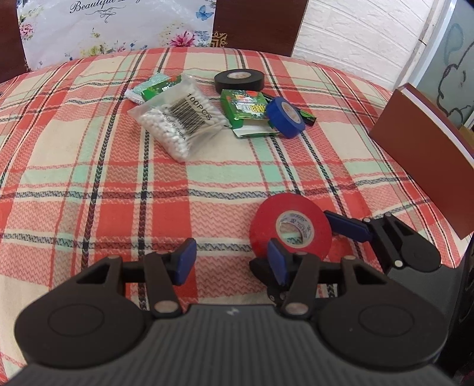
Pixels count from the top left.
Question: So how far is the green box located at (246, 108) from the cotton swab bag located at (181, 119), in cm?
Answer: 9.7cm

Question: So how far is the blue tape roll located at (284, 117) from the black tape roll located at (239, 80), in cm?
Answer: 9.5cm

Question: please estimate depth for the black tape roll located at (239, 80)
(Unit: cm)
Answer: 28.6cm

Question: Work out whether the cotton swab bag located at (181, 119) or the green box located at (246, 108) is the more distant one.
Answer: The green box

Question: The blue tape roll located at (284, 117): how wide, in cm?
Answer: 5.4cm

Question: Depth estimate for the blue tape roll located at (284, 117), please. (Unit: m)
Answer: 0.246m

